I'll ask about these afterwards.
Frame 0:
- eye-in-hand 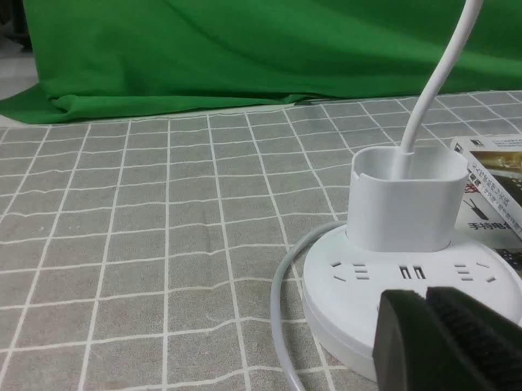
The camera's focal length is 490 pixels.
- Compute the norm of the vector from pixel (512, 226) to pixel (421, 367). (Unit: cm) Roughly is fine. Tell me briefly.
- roughly 33 centimetres
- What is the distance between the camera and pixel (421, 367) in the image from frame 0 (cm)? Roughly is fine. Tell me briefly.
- The depth is 9 centimetres.
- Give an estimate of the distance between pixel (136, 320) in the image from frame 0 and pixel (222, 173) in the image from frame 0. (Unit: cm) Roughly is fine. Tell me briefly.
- Roughly 20 centimetres.
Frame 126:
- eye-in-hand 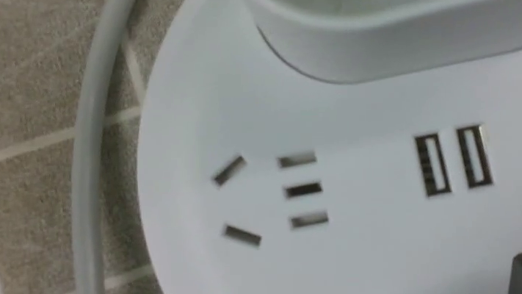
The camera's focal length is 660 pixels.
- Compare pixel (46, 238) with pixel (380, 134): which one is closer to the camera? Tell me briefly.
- I'd say pixel (380, 134).
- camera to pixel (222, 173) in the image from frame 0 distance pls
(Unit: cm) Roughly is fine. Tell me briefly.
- 49 centimetres, roughly.
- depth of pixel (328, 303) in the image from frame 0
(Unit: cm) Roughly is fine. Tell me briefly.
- The camera is 29 centimetres from pixel (328, 303) in the image from frame 0.
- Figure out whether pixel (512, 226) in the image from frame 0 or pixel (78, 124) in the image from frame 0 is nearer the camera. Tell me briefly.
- Pixel (512, 226) in the image from frame 0 is closer.
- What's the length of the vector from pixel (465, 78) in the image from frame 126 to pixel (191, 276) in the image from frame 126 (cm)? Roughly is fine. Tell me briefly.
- Straight line: 7 centimetres.
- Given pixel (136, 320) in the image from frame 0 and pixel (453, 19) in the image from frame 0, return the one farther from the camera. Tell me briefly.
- Pixel (453, 19) in the image from frame 0 is deeper.
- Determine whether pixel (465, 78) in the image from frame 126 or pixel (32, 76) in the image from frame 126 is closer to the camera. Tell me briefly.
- Pixel (465, 78) in the image from frame 126 is in front.
